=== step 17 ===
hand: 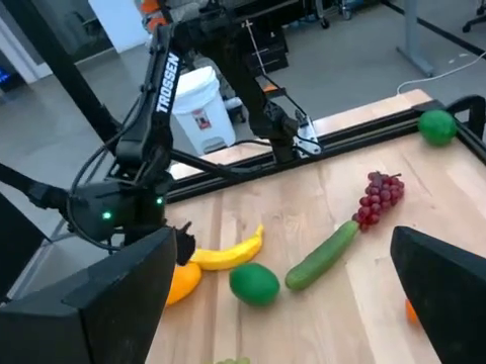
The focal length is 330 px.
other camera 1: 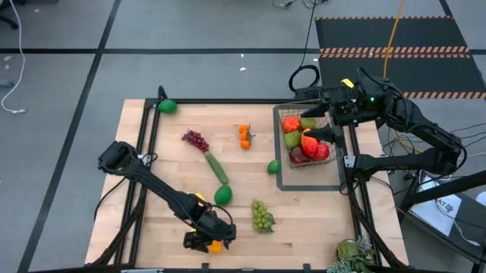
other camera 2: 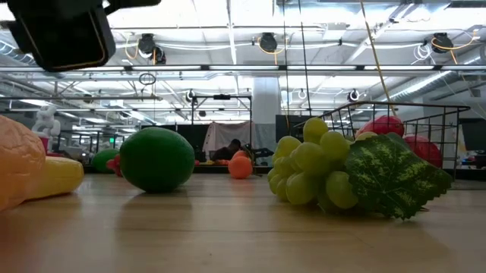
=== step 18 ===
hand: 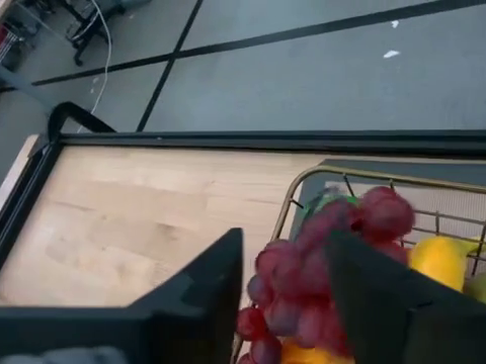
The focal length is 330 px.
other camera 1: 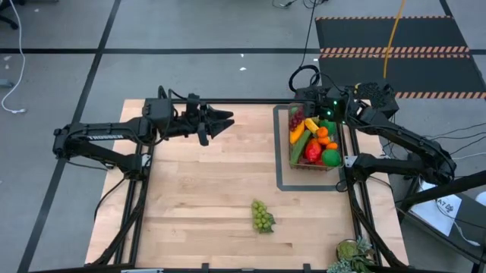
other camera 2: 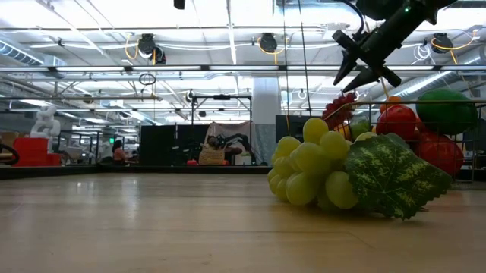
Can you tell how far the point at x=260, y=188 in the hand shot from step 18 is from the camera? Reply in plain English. That's 0.383 meters.
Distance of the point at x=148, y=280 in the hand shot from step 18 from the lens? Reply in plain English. The depth is 0.413 meters.
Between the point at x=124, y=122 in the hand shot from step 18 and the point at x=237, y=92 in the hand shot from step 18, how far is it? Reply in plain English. It's about 0.892 meters.
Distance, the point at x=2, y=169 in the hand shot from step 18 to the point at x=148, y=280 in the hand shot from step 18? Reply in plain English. Around 3.239 meters.
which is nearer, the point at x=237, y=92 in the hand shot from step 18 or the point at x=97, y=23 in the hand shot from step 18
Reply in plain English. The point at x=237, y=92 in the hand shot from step 18 is closer.
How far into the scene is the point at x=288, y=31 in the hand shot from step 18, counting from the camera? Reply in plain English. 1.786 meters, roughly.
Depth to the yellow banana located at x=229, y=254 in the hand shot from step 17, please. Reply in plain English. I'd say 0.614 meters.
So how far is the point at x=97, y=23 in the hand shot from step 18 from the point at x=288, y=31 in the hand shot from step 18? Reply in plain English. Straight line: 2.033 meters.
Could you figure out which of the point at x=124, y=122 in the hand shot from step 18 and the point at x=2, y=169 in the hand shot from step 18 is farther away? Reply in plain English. The point at x=2, y=169 in the hand shot from step 18 lies farther out.
